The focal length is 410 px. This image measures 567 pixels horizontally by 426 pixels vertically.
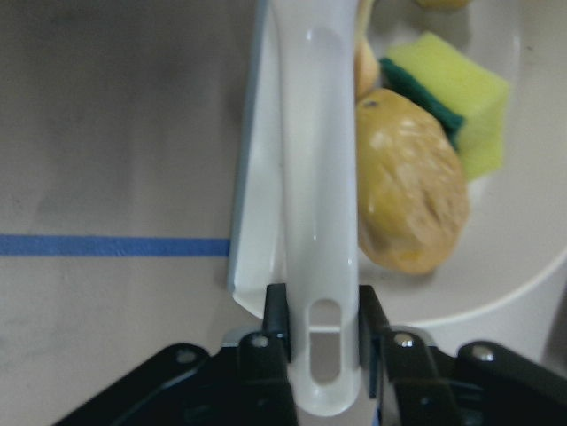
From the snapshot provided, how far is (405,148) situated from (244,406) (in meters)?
0.148

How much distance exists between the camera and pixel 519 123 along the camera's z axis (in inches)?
9.49

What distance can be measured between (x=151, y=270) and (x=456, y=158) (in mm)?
162

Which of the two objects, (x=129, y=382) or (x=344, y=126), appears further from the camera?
(x=344, y=126)

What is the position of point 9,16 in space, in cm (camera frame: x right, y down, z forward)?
(-10.6, -7.4, 15.5)

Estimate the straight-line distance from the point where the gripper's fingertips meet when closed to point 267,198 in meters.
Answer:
0.067

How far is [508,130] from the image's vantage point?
9.48 inches

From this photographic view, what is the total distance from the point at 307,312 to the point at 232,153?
88mm

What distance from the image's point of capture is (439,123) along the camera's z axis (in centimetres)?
21.2

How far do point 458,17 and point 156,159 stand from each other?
16.8cm

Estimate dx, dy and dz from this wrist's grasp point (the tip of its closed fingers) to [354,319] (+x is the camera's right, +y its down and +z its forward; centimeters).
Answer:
(1.0, -0.3, -2.0)

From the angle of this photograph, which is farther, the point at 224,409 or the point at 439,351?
the point at 439,351

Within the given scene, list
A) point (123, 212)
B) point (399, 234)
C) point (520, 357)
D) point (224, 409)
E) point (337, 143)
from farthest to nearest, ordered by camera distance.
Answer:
point (399, 234) > point (123, 212) > point (337, 143) > point (520, 357) > point (224, 409)

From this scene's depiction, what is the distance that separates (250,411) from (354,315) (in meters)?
0.066

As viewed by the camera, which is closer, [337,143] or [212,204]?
[337,143]

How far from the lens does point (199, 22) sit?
0.176 metres

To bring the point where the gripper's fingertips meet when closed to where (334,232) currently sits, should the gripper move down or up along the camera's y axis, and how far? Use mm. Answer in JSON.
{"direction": "up", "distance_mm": 32}

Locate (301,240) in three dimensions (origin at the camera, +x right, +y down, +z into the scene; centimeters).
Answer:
(0.4, 1.0, 13.6)

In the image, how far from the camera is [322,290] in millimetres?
136

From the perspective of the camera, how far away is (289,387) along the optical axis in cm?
8.9

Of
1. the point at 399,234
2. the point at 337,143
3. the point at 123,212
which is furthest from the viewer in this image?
the point at 399,234

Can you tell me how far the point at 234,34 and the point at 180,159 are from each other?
0.196 ft

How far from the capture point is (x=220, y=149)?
19.0cm

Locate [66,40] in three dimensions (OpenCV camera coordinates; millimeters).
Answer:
(-89, -68, 163)

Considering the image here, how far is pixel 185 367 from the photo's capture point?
0.340 feet

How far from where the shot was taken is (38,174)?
169 millimetres

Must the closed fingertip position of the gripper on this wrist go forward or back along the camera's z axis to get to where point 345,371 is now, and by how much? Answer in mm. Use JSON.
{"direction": "back", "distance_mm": 20}
